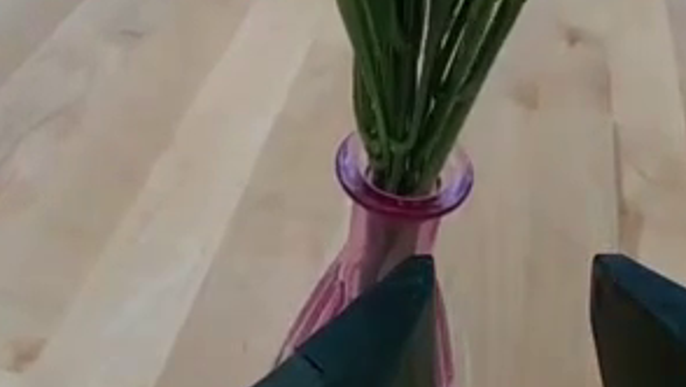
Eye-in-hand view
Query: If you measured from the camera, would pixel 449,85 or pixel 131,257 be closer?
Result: Going with pixel 449,85.
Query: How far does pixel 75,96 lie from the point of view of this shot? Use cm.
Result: Pixel 75,96 sits about 42.4 cm away.
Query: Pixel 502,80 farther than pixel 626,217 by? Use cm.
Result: I'd say 7.5 cm.
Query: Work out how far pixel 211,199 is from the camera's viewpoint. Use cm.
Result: 37.9 cm, roughly.
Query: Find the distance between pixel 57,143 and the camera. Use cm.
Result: Somewhere near 39.8 cm.
